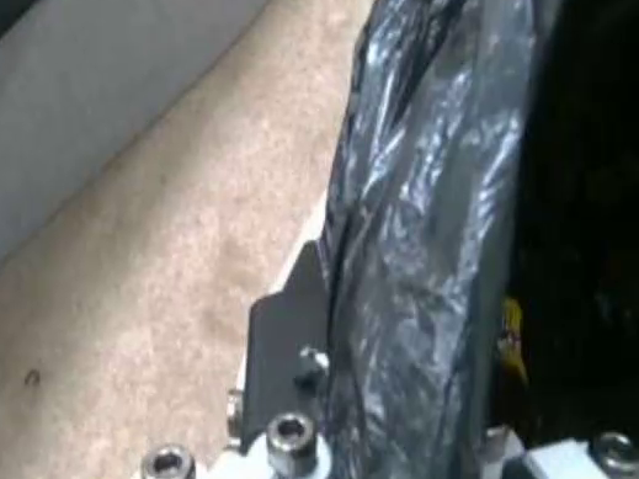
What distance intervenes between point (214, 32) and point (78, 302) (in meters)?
0.292

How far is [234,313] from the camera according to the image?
542 mm

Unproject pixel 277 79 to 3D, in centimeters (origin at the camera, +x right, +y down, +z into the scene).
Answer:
(-5.1, -13.9, 70.8)

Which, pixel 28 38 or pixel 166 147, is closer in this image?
pixel 28 38

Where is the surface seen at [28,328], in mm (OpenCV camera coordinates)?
(-289, 65, 570)

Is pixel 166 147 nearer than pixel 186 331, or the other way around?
pixel 186 331

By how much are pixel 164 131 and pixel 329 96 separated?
7.51 inches

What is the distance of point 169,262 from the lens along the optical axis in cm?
58.5

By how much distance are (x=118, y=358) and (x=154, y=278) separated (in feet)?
0.236

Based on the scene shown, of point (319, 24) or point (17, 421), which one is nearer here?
point (17, 421)

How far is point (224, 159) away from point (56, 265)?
196 millimetres

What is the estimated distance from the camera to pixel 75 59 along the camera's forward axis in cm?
57.7

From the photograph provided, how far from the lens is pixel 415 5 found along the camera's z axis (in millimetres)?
119

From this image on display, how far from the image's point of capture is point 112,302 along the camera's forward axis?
571 mm

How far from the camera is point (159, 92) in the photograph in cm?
68.0

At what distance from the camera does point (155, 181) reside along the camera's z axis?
0.650 m

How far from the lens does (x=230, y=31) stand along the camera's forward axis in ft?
2.428

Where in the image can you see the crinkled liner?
(415,254)
